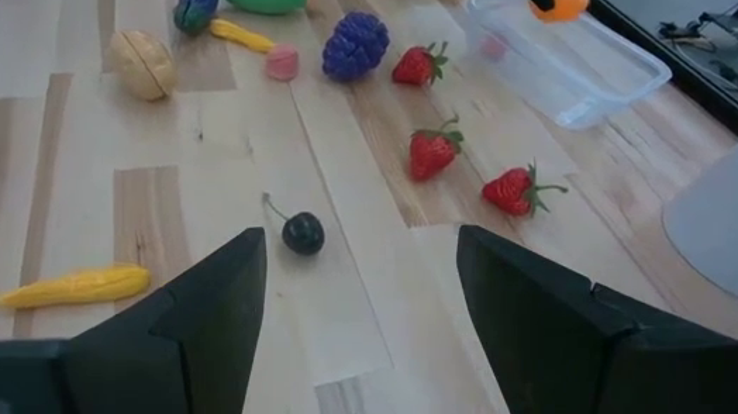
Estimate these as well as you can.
Lateral offset, tool tip to the small pink wrinkled fruit near (282, 58), in m? Just the number. Use signs: + is right. -0.041
Along the approach axis only, how far from the fingertips to the small pink wrinkled fruit near (282, 58), in m? Just the number. 0.284
